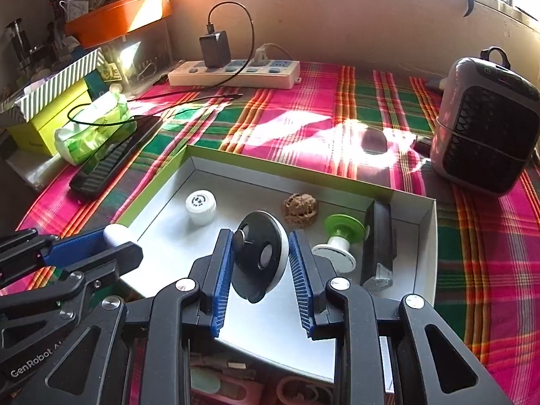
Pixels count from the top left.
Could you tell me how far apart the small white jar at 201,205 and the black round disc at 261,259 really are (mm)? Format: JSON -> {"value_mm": 118}
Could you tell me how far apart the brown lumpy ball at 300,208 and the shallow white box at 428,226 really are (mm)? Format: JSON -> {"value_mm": 105}
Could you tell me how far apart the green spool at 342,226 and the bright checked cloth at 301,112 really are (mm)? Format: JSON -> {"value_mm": 195}
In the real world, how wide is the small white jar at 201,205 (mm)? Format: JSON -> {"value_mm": 26}
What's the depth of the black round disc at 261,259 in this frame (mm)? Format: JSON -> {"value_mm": 103}
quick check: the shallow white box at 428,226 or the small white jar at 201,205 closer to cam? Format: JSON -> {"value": "shallow white box"}
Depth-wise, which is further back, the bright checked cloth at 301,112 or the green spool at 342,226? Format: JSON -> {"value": "bright checked cloth"}
